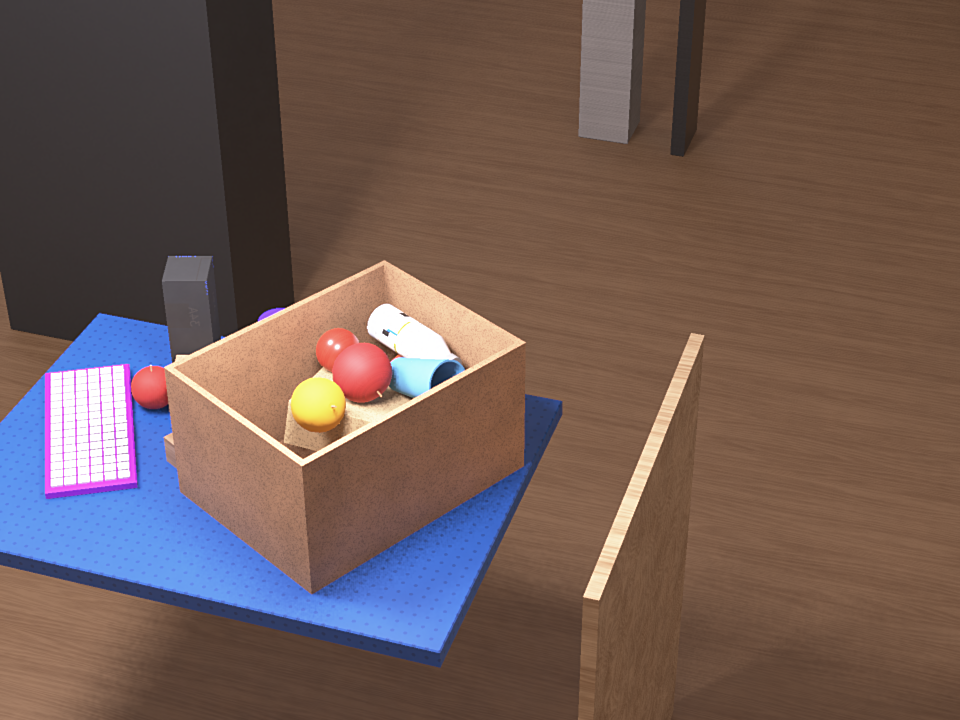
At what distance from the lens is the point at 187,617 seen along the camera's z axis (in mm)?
3269

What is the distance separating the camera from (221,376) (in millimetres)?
2525

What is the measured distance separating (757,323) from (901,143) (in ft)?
3.222

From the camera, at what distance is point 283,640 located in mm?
3219

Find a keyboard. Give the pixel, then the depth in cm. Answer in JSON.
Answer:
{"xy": [89, 432], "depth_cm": 267.2}

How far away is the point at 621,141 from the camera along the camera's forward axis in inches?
186.64

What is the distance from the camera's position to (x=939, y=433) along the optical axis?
3712mm

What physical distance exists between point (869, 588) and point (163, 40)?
1.701 meters

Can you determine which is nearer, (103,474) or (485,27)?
(103,474)

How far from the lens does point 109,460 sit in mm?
2612

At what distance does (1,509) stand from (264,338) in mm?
446

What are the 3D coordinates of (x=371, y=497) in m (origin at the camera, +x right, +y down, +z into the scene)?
(-0.146, 0.184, 2.403)

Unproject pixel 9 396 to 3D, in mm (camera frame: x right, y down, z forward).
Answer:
(-1006, 78, 3829)

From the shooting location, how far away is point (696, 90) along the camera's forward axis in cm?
468.7

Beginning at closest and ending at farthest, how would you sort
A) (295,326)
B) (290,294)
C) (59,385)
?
(295,326)
(59,385)
(290,294)

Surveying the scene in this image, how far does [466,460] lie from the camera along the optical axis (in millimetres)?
2519

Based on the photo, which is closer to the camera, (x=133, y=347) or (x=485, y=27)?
(x=133, y=347)

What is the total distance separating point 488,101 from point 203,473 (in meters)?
2.636
